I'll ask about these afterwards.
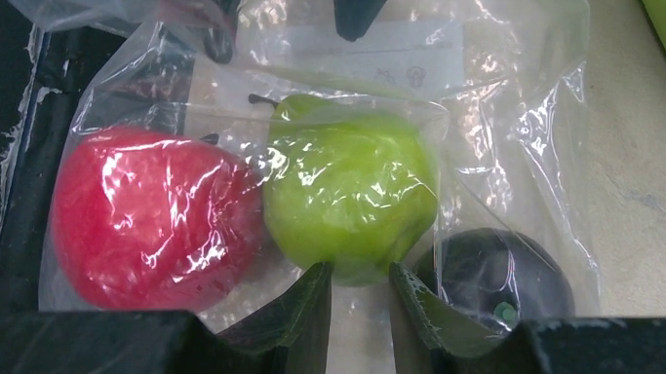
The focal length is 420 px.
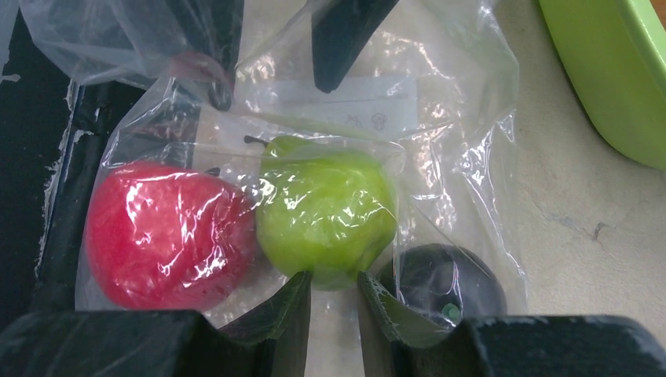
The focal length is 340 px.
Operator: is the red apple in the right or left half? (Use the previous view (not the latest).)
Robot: Left.
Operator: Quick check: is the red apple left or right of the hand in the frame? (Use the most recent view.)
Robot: Left.
